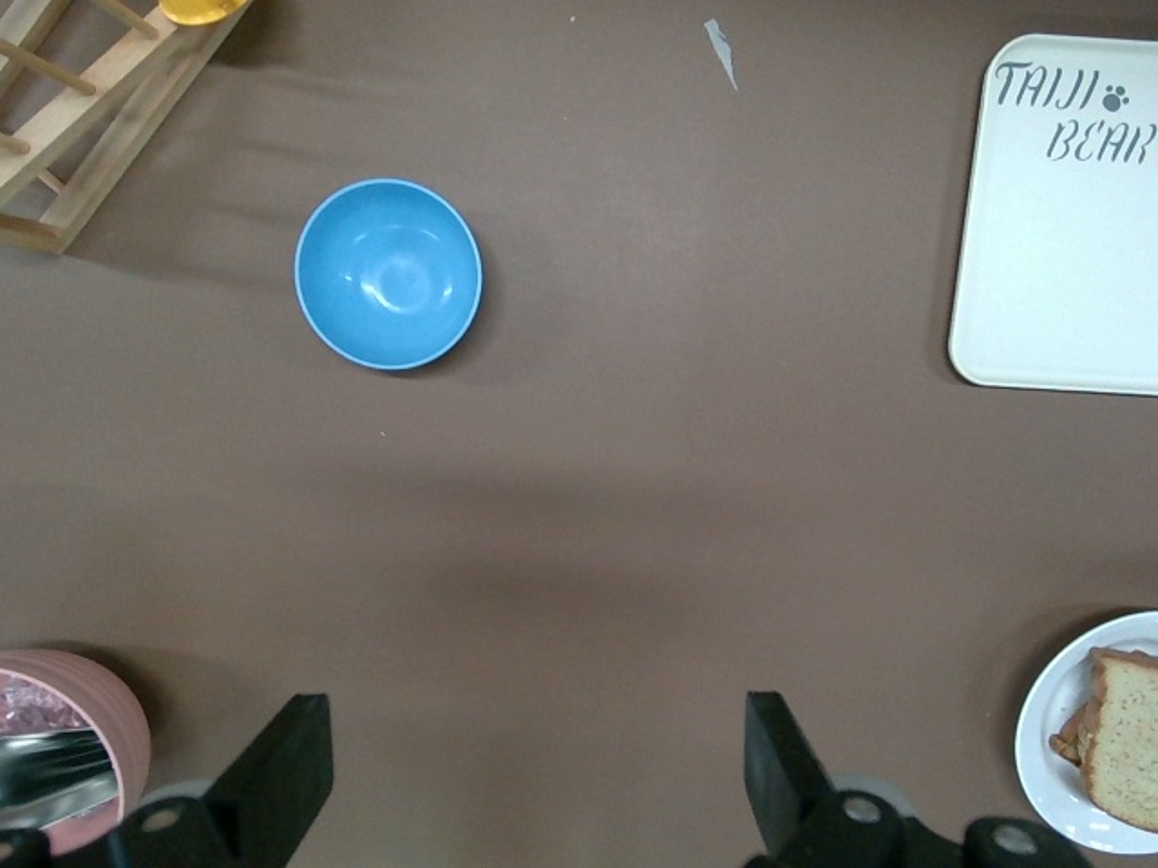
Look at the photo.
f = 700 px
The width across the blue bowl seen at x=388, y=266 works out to 13.2 centimetres.
